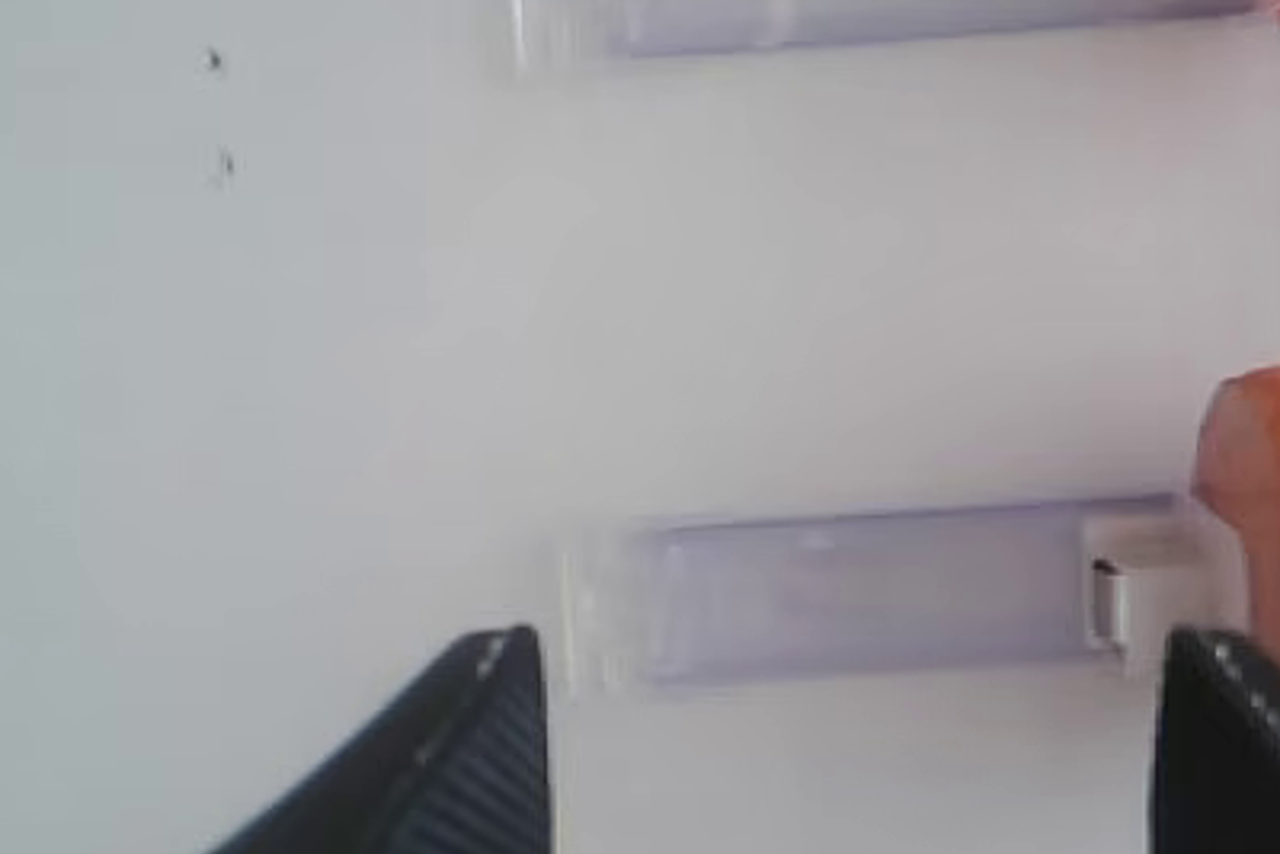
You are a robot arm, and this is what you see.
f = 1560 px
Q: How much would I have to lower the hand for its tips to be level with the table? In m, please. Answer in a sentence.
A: The tips are 0.197 m up.
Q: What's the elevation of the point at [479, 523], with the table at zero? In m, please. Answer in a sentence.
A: Its height is 0.000 m.
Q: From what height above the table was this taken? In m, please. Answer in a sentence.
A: It's 0.314 m up.
